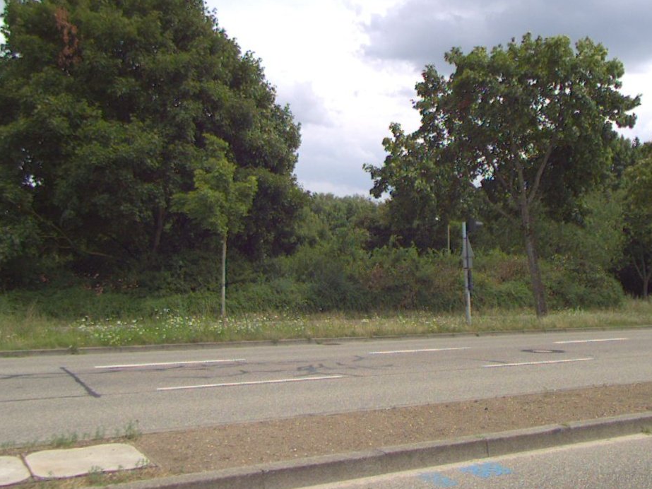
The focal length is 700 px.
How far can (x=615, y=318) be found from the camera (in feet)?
84.0

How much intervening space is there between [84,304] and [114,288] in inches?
57.0

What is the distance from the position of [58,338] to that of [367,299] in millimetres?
14865

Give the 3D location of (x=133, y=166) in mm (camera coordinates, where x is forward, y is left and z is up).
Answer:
(26125, 7205, 2806)

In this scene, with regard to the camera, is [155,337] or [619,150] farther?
[619,150]

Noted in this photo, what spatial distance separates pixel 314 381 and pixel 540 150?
1886 centimetres

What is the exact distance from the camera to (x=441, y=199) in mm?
27194

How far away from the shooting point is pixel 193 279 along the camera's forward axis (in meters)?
25.0

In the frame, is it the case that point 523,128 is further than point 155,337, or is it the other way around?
point 523,128

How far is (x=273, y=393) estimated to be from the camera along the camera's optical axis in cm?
841

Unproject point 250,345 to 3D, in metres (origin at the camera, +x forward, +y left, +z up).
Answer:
(15.87, 1.74, -2.24)

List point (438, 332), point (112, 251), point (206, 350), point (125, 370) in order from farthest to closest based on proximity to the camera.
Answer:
point (112, 251) > point (438, 332) > point (206, 350) > point (125, 370)

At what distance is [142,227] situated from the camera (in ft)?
86.5

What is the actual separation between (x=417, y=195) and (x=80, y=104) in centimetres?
1174

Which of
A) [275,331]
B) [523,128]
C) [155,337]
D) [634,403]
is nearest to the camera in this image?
[634,403]

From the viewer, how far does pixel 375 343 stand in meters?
16.4

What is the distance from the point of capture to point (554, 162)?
2643cm

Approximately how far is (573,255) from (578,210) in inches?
392

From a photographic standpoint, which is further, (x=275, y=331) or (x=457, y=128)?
(x=457, y=128)

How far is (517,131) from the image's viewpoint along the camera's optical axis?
29.2m

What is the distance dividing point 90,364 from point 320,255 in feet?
59.0

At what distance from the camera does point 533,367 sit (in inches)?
442

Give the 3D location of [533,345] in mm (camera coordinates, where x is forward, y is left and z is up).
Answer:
(15500, -4636, -2176)
